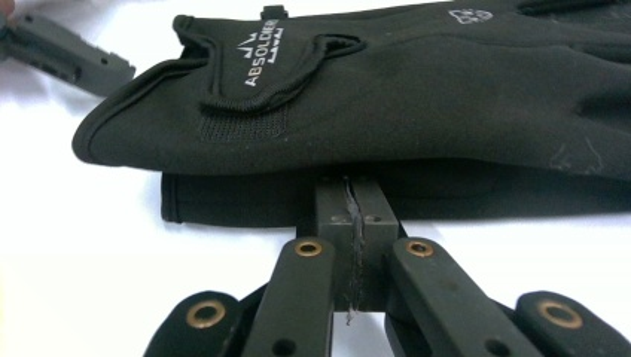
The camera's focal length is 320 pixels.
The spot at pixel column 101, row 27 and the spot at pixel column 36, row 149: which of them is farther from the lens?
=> Between the spot at pixel column 101, row 27 and the spot at pixel column 36, row 149, the object deeper in the scene is the spot at pixel column 101, row 27.
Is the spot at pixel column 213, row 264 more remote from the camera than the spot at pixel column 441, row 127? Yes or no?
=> yes
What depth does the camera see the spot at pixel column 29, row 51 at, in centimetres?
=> Looking through the camera, the spot at pixel column 29, row 51 is about 12.6cm away.
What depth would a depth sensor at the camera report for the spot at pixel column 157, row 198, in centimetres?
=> From the viewpoint of this photo, the spot at pixel column 157, row 198 is 12.6cm away.
